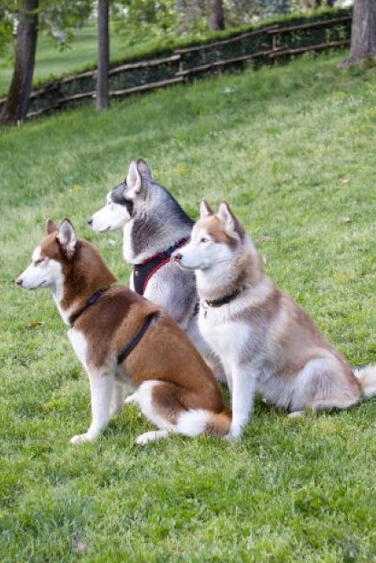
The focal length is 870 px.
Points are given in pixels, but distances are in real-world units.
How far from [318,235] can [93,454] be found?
19.1 feet

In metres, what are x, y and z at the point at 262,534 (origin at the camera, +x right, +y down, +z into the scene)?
(0.37, 1.26, 4.42)

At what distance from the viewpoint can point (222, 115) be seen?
19.1 m

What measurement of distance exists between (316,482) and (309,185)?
8.70m

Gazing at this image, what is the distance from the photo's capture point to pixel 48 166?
18.8 meters

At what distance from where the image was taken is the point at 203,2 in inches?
1398

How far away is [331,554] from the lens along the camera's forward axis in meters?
4.12

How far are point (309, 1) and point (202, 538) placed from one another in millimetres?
42107

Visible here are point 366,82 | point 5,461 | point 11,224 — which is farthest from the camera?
point 366,82

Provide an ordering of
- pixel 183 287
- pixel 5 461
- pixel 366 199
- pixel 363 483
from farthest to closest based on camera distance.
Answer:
1. pixel 366 199
2. pixel 183 287
3. pixel 5 461
4. pixel 363 483

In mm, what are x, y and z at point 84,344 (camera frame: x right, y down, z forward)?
(-728, 441, 6227)

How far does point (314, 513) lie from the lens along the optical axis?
4.62 meters

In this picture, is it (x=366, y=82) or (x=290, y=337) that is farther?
(x=366, y=82)

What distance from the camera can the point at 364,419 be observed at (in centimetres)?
576

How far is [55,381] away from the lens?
303 inches

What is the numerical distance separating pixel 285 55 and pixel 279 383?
2083cm

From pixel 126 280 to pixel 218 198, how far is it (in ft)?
10.6

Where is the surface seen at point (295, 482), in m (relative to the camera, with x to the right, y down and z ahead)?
(0.61, 1.13, 4.97)

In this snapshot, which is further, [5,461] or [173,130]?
[173,130]

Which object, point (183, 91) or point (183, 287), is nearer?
point (183, 287)

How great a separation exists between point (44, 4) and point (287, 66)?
8.24 m

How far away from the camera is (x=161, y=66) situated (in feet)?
85.7

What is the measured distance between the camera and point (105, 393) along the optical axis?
6183mm
